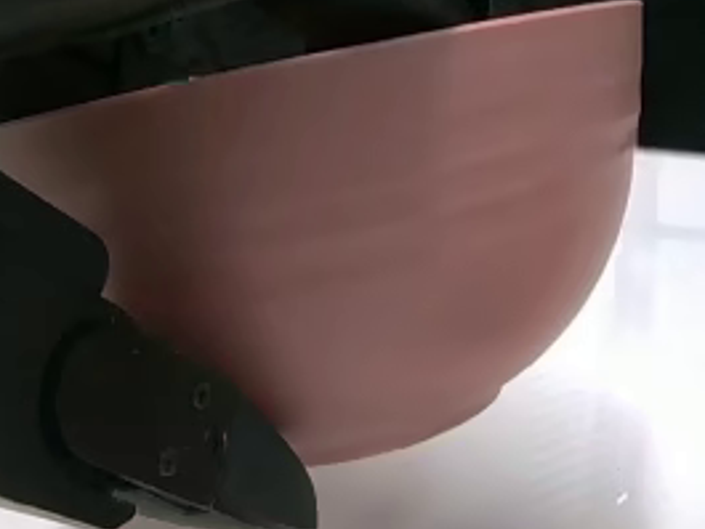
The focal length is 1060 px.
<question>Could you check which is nearer to the camera, the spot at pixel (416, 360) or the spot at pixel (578, 389)?</question>
<answer>the spot at pixel (416, 360)</answer>
<question>Given the spot at pixel (365, 25) and the spot at pixel (591, 474), return the one farther from the camera.</question>
<answer>the spot at pixel (591, 474)</answer>
<question>How far back from the lens is the spot at pixel (634, 354), in m?</question>
<answer>about 0.300 metres</answer>
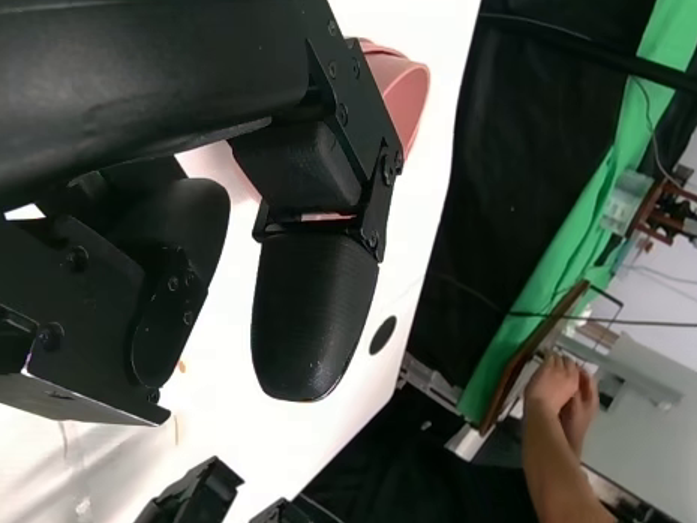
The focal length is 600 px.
<question>Could you check which is nearer to the camera, the spot at pixel (679, 268) or the spot at pixel (74, 484)?</question>
<answer>the spot at pixel (74, 484)</answer>
<question>Given the spot at pixel (603, 30) and the spot at pixel (270, 483), return the one farther from the camera.</question>
<answer>the spot at pixel (603, 30)</answer>
<question>How far back from the lens is the spot at pixel (466, 271), in m?</question>
<answer>about 1.116 metres</answer>
